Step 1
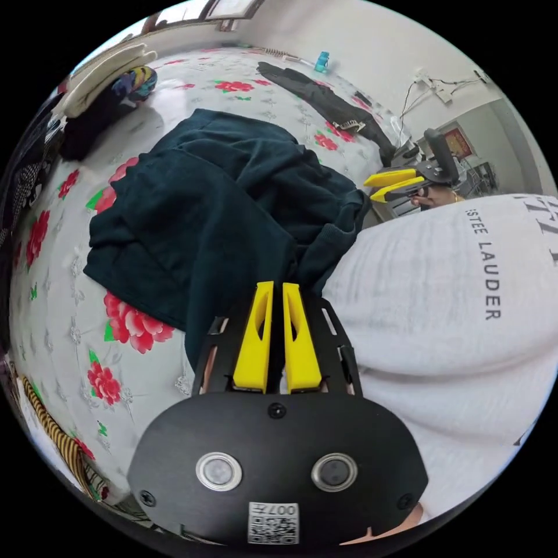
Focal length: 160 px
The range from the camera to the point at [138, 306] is 7.4 inches.
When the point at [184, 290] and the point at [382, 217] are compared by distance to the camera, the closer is the point at [184, 290].
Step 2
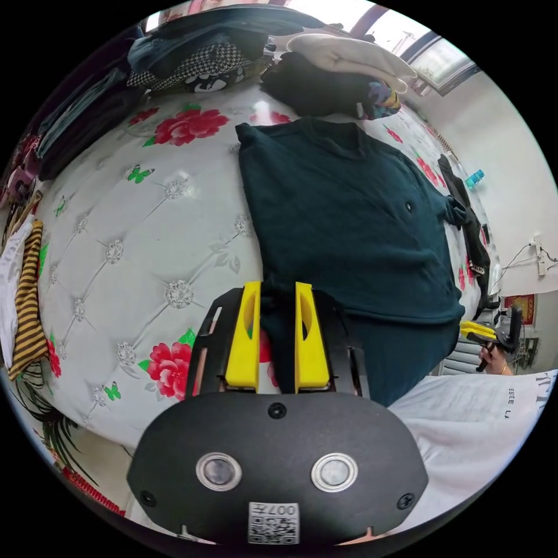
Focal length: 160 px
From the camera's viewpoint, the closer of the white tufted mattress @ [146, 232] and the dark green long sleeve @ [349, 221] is the white tufted mattress.
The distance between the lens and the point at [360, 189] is 9.5 inches.
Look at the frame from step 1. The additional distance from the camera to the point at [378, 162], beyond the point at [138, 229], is 12.3 inches.
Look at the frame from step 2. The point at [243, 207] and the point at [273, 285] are 4.6 inches apart.
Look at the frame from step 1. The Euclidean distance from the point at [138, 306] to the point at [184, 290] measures 3.2 inches.
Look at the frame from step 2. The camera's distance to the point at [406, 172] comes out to 11.8 inches.
